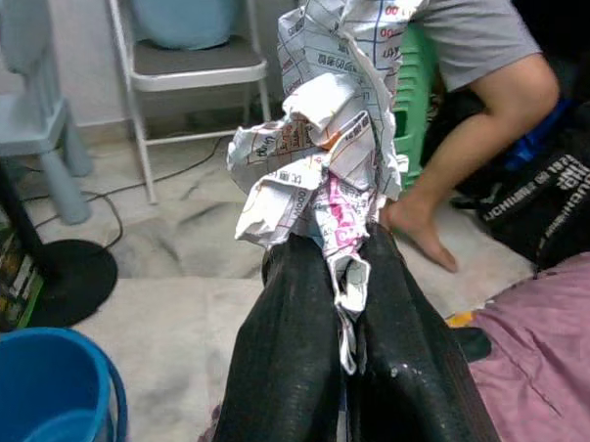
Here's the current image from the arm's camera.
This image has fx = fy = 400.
The distance separating the surface at (x=39, y=56) and the crumpled paper located at (x=323, y=129) is roughly 111cm.
The surface at (x=490, y=131) and the surface at (x=170, y=434) sit about 91cm from each other.
Of the surface at (x=490, y=131) and the crumpled paper located at (x=323, y=129), the camera is farther from the surface at (x=490, y=131).
From the lens, the surface at (x=39, y=56) is about 93cm away.
The estimated distance from the surface at (x=355, y=222) to the surface at (x=253, y=329) is 3cm.
The depth of the surface at (x=535, y=317) is 40cm.
